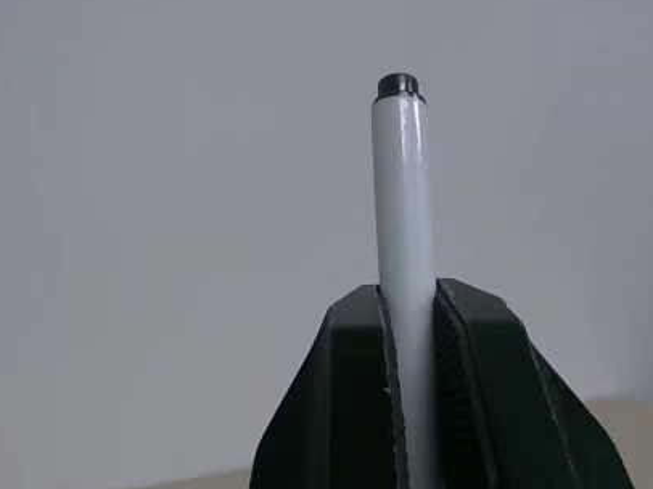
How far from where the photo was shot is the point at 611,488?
0.059m

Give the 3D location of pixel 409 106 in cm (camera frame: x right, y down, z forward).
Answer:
(1.2, -2.0, 9.3)

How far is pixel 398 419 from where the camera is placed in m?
0.064

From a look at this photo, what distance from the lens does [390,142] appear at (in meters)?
0.092

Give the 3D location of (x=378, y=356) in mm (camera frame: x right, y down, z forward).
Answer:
(6, 12, 69)

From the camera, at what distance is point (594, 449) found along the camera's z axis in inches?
2.41

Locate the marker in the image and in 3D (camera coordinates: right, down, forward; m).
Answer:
(404,261), at (0.011, 0.002, 0.088)

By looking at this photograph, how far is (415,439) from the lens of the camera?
0.081 meters

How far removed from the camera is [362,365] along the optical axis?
0.068 meters

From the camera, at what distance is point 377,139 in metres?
0.096

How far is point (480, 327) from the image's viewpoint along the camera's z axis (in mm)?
72
